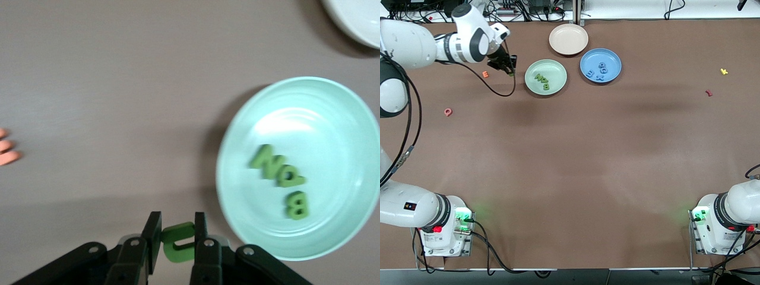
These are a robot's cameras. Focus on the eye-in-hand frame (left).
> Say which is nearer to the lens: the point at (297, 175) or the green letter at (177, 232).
The green letter at (177, 232) sits closer.
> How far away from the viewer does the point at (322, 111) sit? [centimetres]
26.3 centimetres from the camera.
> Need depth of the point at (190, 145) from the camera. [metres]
The camera is 0.246 metres from the point at (190, 145).
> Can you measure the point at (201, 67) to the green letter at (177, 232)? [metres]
About 0.167 metres apart.
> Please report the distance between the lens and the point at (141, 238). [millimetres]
Approximately 121 millimetres.
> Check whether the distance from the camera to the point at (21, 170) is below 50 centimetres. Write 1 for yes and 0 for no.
1
